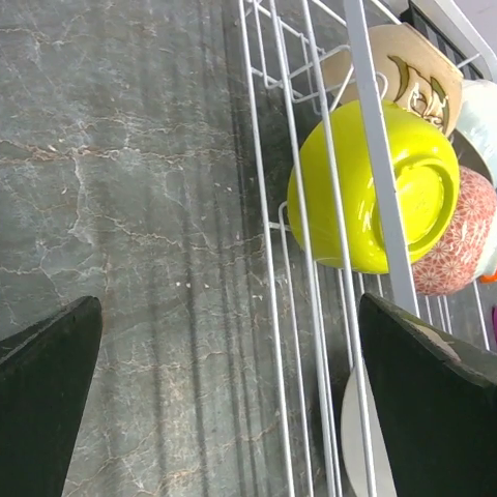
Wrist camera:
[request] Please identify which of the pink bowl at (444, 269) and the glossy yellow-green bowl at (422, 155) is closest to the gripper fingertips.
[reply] glossy yellow-green bowl
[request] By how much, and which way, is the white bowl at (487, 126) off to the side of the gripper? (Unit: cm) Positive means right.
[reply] 21.3
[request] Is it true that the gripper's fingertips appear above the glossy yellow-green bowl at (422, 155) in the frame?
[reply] no
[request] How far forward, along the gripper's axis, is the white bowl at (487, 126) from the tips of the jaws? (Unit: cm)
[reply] 23.0
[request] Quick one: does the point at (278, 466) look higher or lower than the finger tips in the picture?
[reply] lower
